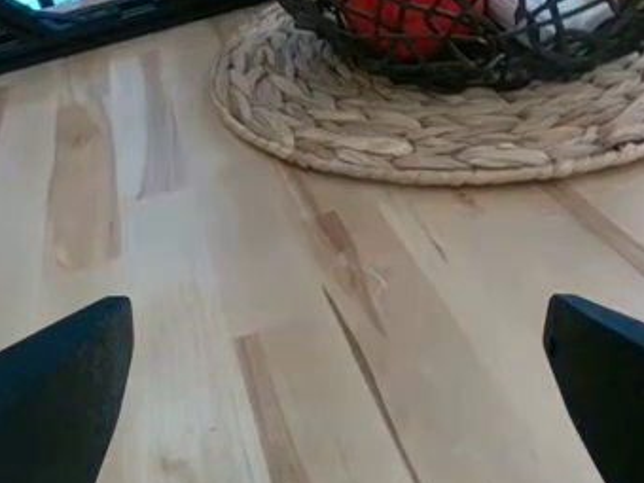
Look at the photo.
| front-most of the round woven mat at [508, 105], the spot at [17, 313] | The spot at [17, 313]. |
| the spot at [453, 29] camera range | 12.9 in. |
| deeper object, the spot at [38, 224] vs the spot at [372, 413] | The spot at [38, 224]. |
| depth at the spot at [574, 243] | 10.7 in. |
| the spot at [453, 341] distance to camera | 9.4 in. |
